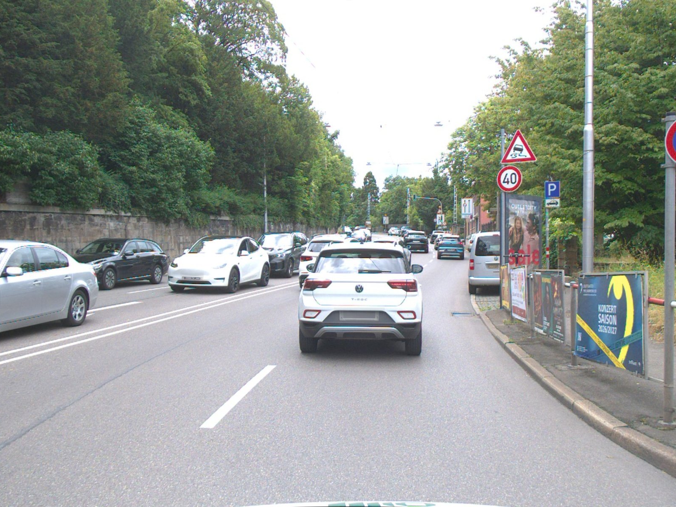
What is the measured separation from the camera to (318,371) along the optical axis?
850 cm

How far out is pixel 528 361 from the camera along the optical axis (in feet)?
29.4

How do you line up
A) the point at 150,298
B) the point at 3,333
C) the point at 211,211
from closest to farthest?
the point at 3,333
the point at 150,298
the point at 211,211

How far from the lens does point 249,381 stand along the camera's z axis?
25.6 ft

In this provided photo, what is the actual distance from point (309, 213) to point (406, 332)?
166 feet

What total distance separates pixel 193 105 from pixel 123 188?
10080 mm

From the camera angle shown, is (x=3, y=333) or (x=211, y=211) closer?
(x=3, y=333)

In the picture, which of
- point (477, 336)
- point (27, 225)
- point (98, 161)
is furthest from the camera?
point (98, 161)

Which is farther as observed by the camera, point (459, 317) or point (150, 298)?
point (150, 298)

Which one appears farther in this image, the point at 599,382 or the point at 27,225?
the point at 27,225

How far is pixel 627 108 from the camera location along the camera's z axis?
18.5 meters

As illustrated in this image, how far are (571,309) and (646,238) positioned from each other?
12.3 m

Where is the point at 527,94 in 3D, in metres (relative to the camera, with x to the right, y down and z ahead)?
(6.46, -5.15, 23.09)

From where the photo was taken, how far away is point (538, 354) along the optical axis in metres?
9.32

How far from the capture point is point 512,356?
9.69 metres

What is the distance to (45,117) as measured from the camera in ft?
72.8

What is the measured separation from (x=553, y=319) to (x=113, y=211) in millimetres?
21091

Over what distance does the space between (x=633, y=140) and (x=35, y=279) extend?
50.2 feet

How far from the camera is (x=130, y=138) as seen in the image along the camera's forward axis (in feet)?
91.9

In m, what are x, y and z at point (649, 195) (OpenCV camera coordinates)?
(9.25, -1.63, 20.12)

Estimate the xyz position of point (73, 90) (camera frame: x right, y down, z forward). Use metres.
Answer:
(-9.07, -5.33, 23.47)

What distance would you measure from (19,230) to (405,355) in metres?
16.5

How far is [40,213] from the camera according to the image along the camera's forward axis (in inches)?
898
